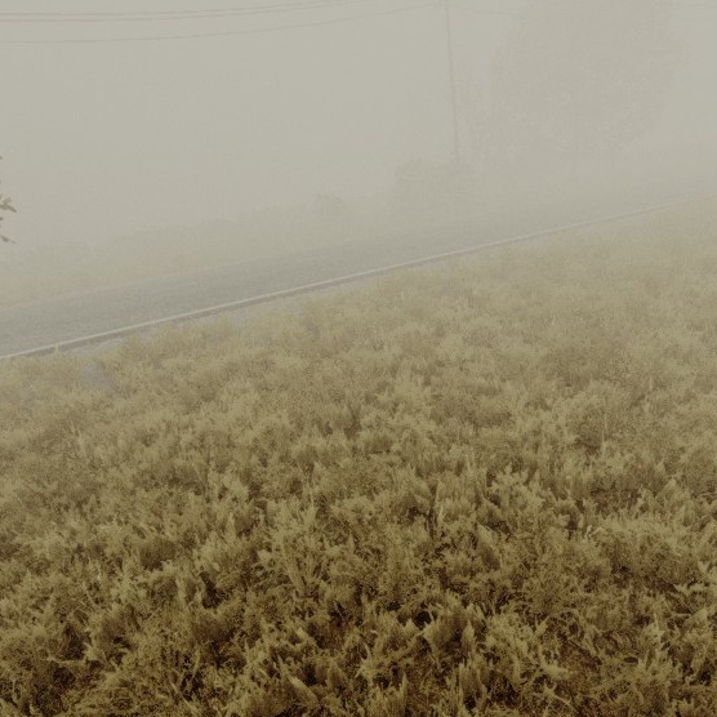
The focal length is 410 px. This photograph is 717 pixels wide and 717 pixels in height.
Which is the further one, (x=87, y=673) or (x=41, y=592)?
(x=41, y=592)

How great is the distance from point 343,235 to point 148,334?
46.1ft

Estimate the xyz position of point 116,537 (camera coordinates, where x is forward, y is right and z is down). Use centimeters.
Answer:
(359, -208, 154)

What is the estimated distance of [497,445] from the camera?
407cm

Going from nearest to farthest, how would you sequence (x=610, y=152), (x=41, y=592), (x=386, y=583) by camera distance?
1. (x=386, y=583)
2. (x=41, y=592)
3. (x=610, y=152)

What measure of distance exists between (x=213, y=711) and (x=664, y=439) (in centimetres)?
417

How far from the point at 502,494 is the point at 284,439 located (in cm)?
251

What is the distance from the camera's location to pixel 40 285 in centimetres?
1815

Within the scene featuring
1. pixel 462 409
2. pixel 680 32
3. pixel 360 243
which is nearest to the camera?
pixel 462 409

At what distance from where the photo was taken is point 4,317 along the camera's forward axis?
1311 cm

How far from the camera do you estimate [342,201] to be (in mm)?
27342

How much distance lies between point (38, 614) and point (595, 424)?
16.3 ft

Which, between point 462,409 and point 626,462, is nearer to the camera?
point 626,462

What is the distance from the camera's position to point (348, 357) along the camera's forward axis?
6.31m

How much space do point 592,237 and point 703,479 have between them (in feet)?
32.6

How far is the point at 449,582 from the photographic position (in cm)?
322

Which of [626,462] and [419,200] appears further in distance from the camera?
[419,200]

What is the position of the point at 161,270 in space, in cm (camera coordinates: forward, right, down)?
(1878, -887, -400)

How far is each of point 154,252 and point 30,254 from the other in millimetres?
8202

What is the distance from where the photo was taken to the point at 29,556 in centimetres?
394

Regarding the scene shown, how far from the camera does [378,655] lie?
256cm

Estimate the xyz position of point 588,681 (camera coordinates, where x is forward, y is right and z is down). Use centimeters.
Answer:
(251, 141, 198)
